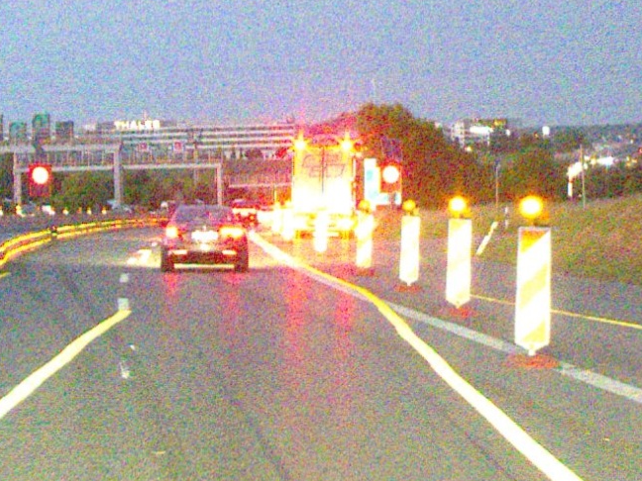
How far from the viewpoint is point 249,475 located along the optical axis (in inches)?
724

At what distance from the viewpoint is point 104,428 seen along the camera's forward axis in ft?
71.6

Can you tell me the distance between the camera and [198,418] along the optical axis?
23.0 metres

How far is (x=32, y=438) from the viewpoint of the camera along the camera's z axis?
68.5 ft

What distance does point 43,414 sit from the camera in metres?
23.1

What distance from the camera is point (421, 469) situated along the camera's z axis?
18.7 metres

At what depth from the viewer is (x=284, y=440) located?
68.3ft

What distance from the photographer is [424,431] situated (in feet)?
71.7
